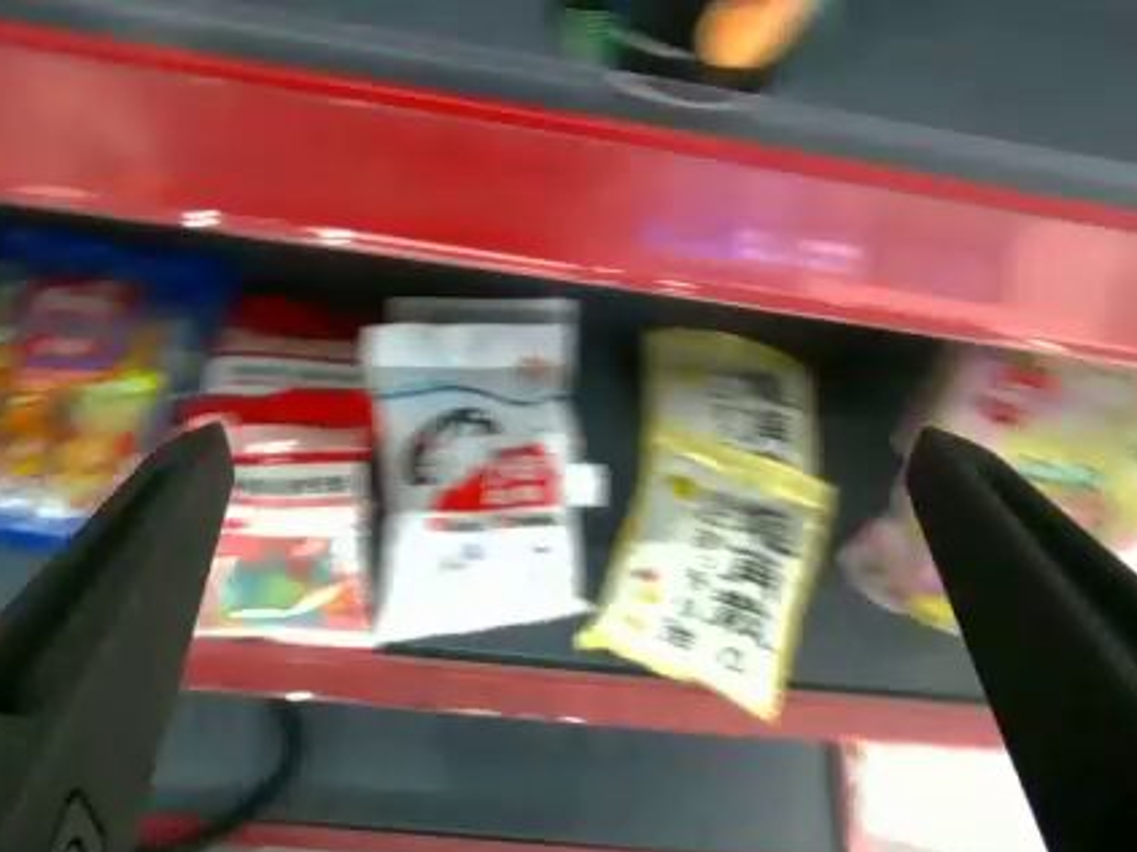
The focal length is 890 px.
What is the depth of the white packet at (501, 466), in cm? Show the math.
Real span ~ 13.1 cm
Endpoints: (379, 471), (571, 464)
Apparent span = sqrt((571 - 379)**2 + (471 - 464)**2) = 192 px
Distance from the camera = focal length * real span / apparent span = 890 * 13.1 / 192 = 60.7 cm
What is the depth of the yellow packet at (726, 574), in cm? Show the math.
Real span ~ 13.8 cm
Endpoints: (620, 536), (805, 602)
Apparent span = sqrt((805 - 620)**2 + (602 - 536)**2) = 196 px
Distance from the camera = focal length * real span / apparent span = 890 * 13.8 / 196 = 62.7 cm
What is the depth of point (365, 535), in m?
0.59
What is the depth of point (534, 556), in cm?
59.5
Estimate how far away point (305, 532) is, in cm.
57.4
